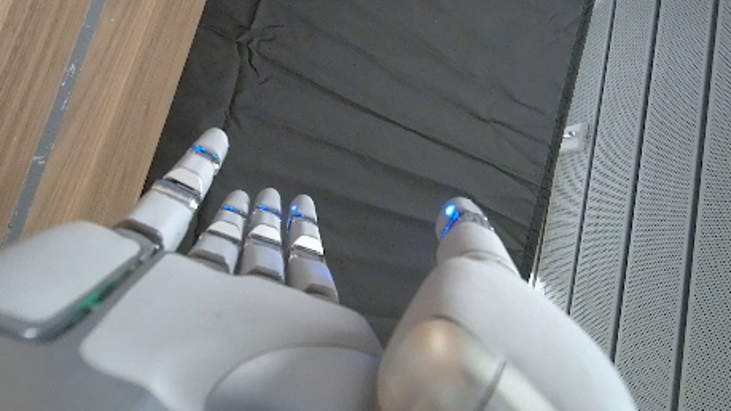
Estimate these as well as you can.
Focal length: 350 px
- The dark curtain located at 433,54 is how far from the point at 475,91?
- 5.1 inches
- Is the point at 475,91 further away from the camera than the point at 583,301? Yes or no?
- No
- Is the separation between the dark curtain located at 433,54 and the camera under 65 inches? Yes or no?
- Yes
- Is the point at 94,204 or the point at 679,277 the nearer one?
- The point at 94,204
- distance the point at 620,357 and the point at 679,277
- 12.8 inches
